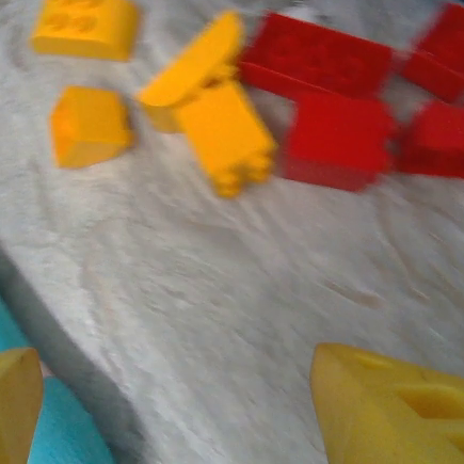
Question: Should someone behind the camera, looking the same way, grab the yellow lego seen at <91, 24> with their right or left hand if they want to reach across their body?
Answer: right

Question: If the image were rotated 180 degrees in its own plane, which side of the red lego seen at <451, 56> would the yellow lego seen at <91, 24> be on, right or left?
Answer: right

